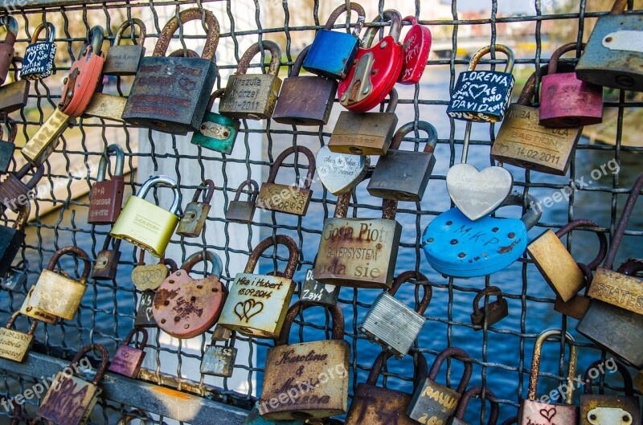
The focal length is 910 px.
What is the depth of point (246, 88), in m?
0.786
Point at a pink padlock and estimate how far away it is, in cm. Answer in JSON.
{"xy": [568, 96], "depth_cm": 65.5}
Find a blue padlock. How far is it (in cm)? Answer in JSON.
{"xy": [478, 240], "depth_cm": 68.2}
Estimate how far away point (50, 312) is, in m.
0.920
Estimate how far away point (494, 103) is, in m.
0.667
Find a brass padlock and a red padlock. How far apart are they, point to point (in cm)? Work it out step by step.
Brass padlock: at (308, 371), depth ≈ 75.5 cm
Red padlock: at (374, 67), depth ≈ 71.6 cm
Difference in the image plane ≈ 25.1 cm
Depth difference = 75.5 − 71.6 = 3.9 cm
Straight-line distance = √(difference in the image plane² + depth difference²) = √(25.1² + 3.9²) = 25.4 cm
